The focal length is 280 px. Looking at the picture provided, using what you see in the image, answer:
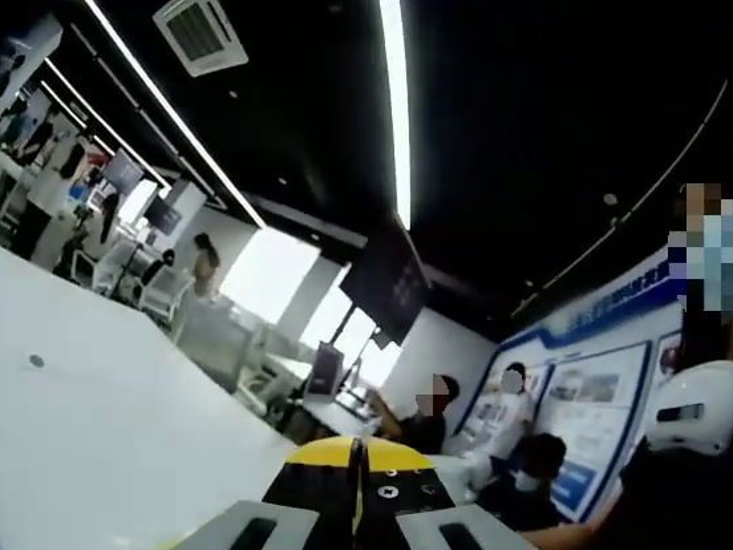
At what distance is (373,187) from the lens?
316.5 centimetres

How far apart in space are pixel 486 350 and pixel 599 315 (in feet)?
10.391

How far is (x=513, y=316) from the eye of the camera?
3.989 metres

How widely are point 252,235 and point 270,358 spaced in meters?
4.035

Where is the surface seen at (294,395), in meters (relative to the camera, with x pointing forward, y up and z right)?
(0.971, -0.450, -0.275)

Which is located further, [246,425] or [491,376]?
[491,376]

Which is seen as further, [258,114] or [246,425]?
[258,114]

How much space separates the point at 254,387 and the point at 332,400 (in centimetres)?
125.7

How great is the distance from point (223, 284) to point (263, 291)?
0.928 m

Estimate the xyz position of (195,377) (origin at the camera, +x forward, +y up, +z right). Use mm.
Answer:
(770, -330, -573)

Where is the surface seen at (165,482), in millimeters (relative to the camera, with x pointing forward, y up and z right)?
(261, -313, -318)

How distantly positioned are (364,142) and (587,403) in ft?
9.467

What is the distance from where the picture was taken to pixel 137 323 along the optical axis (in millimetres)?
810

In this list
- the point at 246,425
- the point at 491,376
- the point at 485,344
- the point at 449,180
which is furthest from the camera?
the point at 485,344

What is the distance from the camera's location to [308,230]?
202.54 inches

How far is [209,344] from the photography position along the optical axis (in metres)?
1.372

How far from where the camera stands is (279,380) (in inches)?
82.32

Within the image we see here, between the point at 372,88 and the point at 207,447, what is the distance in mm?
2374

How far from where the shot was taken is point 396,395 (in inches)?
174.69

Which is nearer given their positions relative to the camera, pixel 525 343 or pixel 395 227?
pixel 395 227

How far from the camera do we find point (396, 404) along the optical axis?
4368 millimetres

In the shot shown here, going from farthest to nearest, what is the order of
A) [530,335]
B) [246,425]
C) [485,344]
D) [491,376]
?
[485,344] → [491,376] → [530,335] → [246,425]

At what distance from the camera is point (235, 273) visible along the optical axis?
5.404 meters
